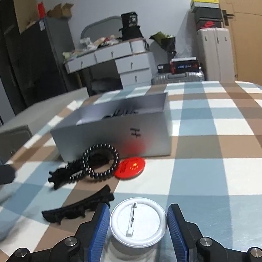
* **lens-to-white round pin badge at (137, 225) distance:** 108 mm
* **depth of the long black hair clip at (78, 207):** 170 mm
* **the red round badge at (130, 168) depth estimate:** 215 mm
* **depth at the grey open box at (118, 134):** 234 mm
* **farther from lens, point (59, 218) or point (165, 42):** point (165, 42)
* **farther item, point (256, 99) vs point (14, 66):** point (14, 66)
